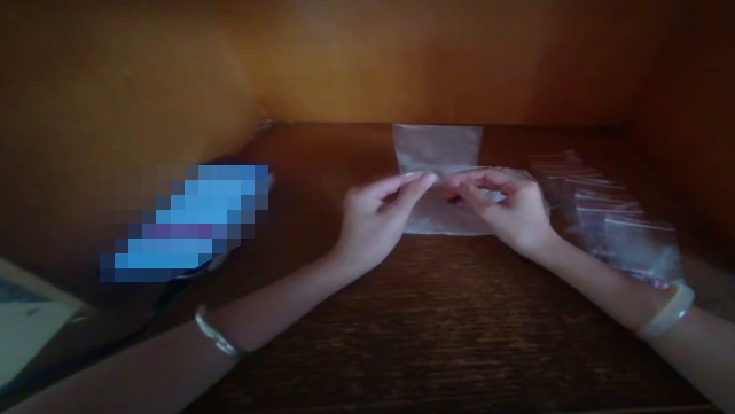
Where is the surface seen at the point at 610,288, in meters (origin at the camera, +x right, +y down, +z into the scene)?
(0.186, 0.087, 0.263)

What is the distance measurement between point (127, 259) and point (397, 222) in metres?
0.22

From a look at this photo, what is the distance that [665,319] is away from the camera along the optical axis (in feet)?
0.77

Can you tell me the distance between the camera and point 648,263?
30.8 cm

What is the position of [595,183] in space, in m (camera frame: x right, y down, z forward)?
(0.263, -0.030, 0.378)

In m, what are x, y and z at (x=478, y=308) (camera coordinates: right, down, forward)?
(0.094, 0.113, 0.316)

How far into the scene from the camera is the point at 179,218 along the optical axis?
38.7cm

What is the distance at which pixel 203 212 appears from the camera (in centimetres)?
39.9

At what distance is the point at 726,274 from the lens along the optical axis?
29.5 centimetres

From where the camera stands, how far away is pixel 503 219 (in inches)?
11.95

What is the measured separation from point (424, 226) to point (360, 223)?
96 mm

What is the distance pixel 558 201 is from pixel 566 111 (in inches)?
8.63

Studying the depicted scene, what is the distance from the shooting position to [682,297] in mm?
235

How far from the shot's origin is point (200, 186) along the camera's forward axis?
15.78 inches

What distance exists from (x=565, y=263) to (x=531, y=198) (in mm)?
76

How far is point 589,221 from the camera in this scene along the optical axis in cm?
34.7

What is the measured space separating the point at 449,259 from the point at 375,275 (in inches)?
2.74

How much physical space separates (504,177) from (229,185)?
0.890ft
